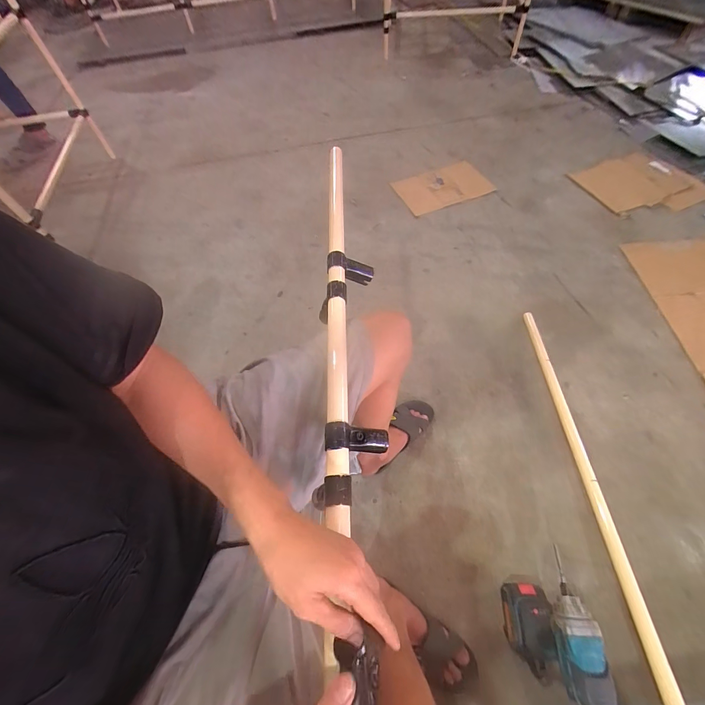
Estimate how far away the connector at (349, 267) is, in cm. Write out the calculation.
Edge pixels: (327, 257), (371, 279)
Physical span ≈ 8.6 cm
Span in pixels = √((371 - 327)² + (279 - 257)²) = 49 px
Focal length ≈ 330 px
Distance from the camera = focal length · physical span / span in pixels = 330 · 8.6 / 49 = 57.9 cm
